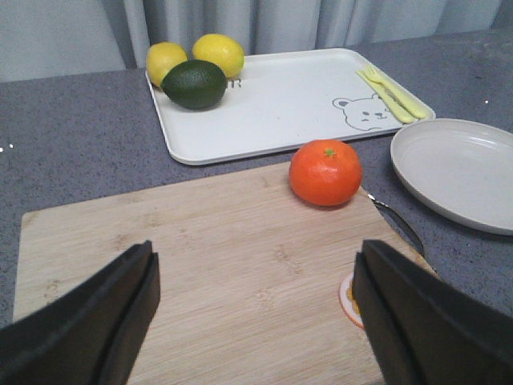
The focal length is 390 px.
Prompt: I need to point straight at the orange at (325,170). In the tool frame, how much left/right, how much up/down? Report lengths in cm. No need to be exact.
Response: 7 to the right, 5 down

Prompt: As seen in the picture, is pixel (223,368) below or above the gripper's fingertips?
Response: below

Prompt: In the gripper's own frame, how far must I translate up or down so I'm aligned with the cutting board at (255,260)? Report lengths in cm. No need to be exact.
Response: 11 down

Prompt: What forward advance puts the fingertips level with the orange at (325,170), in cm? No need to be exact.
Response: 25

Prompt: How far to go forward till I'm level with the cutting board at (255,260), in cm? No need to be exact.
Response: 20

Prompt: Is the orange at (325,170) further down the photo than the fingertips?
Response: no

